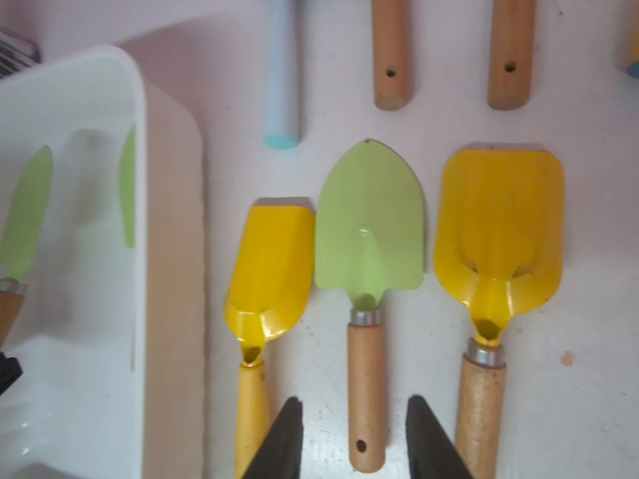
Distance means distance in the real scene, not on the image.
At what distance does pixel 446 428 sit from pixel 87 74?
1.097 feet

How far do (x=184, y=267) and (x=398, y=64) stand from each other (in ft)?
0.641

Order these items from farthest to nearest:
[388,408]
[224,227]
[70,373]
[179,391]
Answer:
[70,373]
[224,227]
[179,391]
[388,408]

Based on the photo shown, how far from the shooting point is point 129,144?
0.296m

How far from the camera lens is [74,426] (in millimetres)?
309

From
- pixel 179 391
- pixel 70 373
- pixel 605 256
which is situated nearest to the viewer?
pixel 605 256

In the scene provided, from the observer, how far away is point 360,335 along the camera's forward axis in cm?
19.4

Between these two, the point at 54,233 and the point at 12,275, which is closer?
the point at 12,275

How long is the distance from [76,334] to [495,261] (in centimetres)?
35.2

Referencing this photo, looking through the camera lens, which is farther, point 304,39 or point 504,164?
point 304,39

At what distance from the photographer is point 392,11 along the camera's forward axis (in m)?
0.200

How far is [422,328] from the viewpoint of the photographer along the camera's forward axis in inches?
7.94

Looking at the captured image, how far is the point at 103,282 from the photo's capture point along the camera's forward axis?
30.6 cm

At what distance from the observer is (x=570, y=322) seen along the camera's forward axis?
16.7 centimetres

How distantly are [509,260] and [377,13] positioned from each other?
168 mm

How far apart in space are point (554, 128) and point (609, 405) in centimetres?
14.8

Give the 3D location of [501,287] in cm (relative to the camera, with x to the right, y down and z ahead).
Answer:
(9.5, 2.3, 15.8)

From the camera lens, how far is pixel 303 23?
250 millimetres

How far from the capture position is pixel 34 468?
0.326 m

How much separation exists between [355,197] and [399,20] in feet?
0.362

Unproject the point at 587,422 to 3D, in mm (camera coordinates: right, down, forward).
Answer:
(146, 93, 160)

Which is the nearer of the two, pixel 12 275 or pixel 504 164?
pixel 504 164

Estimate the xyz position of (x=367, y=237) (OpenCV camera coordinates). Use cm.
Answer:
(3.2, -0.1, 20.9)
